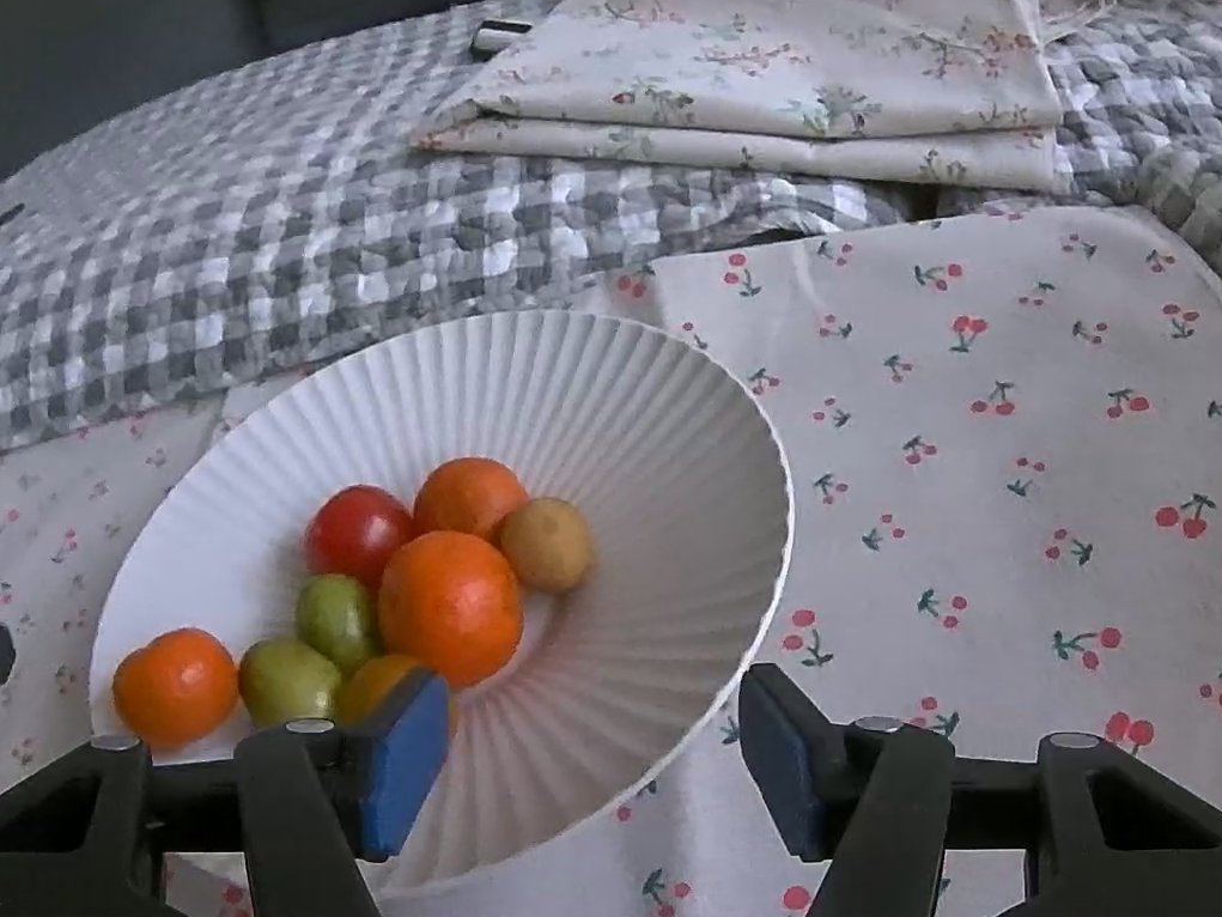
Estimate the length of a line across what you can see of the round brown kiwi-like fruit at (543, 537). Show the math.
Physical size ≈ 2.7 cm
Edges: (523, 504), (574, 586)
Size in the image = √((574 − 523)² + (586 − 504)²) = 97 px
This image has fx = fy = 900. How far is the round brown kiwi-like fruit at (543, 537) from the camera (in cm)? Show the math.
Distance = focal length × physical size ÷ size in the image = 900 × 2.7 ÷ 97 = 25.1 cm
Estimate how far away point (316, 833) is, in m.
0.072
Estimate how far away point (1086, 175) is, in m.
0.318
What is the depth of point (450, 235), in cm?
38.1
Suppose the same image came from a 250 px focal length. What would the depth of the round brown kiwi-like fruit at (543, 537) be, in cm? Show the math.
Distance = focal length × physical size ÷ size in the image = 250 × 2.7 ÷ 97 = 7.0 cm
